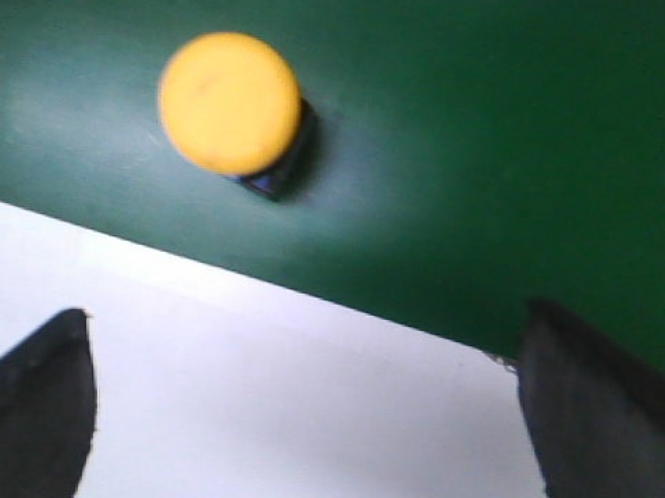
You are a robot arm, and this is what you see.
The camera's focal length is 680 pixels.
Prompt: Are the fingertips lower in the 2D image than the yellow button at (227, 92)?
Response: Yes.

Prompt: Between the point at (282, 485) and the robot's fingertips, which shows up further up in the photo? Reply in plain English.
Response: In the photo, the robot's fingertips appear further up.

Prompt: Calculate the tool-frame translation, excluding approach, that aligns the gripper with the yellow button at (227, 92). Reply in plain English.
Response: It's 2.2 cm left and 3.0 cm up.

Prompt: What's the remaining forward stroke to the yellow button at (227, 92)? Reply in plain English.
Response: I'd say 6.5 cm.

